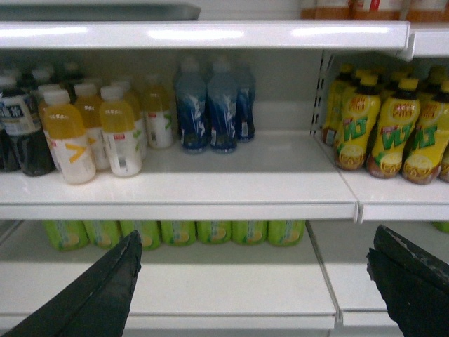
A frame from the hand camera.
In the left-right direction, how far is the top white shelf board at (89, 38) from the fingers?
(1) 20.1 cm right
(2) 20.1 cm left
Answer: (2) 20.1 cm left
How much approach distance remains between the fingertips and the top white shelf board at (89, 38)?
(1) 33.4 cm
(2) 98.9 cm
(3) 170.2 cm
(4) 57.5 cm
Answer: (1) 33.4 cm
